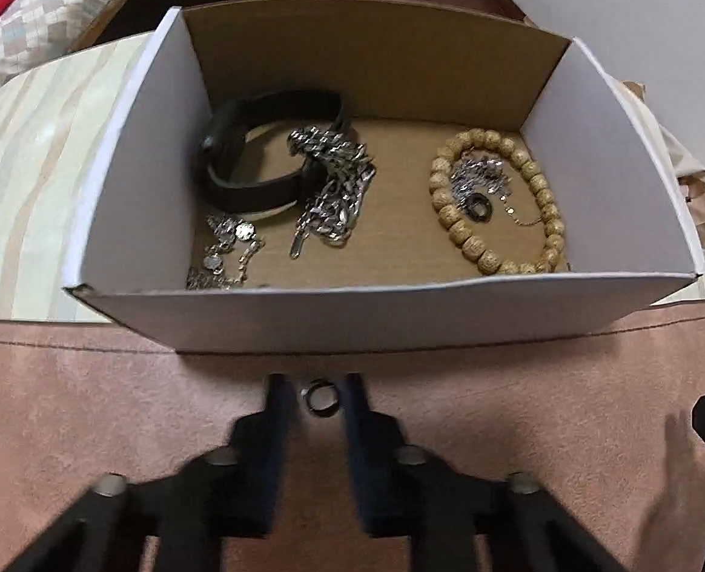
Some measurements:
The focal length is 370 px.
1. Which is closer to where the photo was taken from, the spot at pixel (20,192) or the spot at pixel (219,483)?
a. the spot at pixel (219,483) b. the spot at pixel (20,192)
a
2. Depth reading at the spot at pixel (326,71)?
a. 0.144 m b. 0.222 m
a
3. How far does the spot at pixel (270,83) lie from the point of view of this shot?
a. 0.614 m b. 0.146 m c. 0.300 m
b
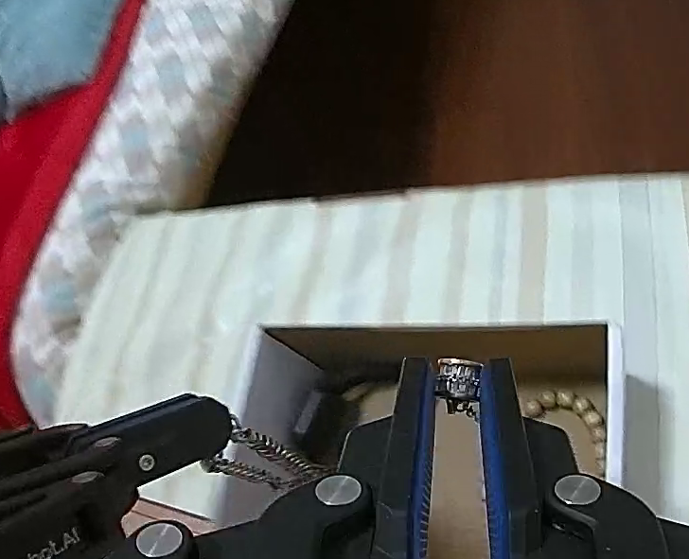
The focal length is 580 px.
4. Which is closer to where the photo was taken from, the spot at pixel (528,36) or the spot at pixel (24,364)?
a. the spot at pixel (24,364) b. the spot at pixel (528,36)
a
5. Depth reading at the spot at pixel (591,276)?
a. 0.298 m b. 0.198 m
a
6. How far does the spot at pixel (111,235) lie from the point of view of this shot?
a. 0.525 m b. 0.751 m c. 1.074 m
a
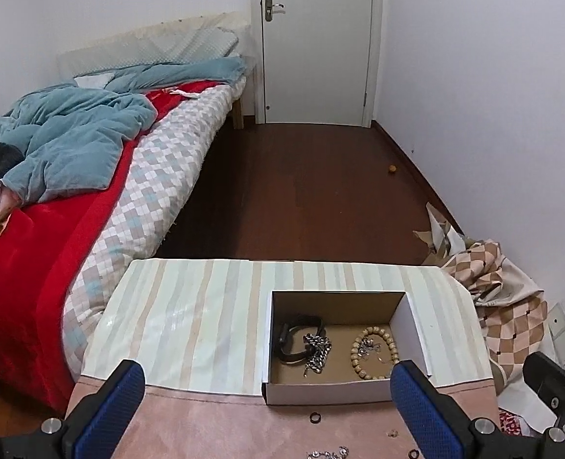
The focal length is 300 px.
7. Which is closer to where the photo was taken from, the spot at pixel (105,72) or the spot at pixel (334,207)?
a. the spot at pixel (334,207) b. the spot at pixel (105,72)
a
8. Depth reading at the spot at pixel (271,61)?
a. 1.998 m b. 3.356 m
a
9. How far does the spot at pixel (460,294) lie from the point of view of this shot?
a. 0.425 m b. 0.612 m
a
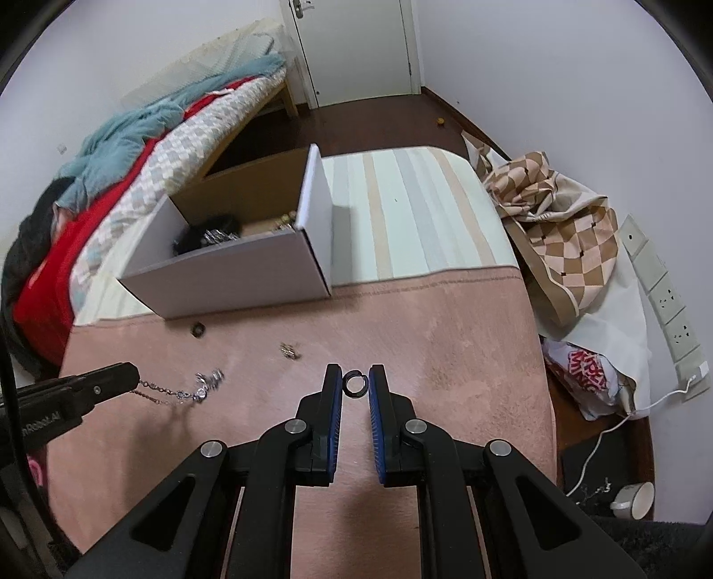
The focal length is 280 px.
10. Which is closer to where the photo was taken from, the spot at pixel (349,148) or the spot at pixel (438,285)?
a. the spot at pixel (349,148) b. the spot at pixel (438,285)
b
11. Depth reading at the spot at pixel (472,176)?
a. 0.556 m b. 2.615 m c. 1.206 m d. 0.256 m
d
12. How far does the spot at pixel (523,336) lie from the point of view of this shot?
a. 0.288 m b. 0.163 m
b
